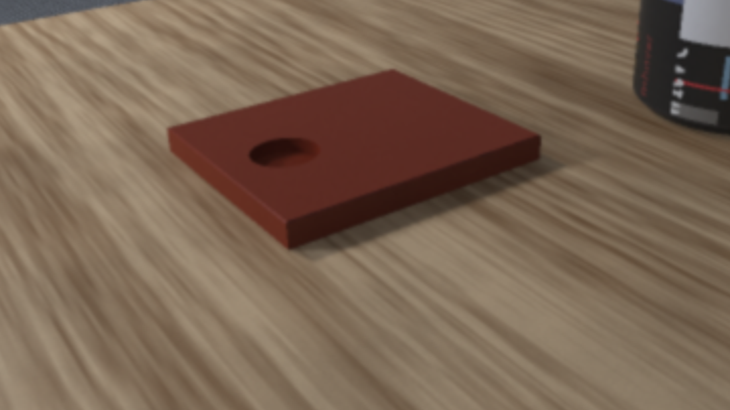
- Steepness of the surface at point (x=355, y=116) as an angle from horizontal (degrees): 0
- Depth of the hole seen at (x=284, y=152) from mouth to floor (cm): 0.5
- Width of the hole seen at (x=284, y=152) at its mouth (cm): 2.3
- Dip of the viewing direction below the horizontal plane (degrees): 28
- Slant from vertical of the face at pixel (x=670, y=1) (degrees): 0
